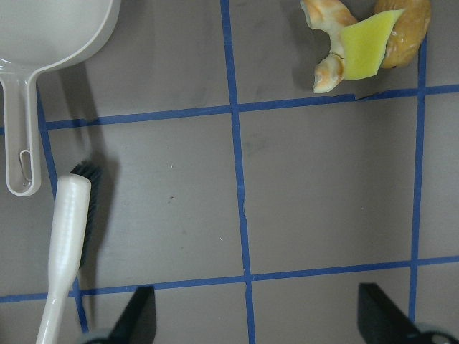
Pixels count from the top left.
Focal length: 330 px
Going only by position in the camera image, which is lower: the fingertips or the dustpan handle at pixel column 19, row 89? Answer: The fingertips
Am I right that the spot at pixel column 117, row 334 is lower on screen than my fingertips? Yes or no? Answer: Yes
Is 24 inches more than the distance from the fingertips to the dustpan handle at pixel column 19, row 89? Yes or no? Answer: Yes
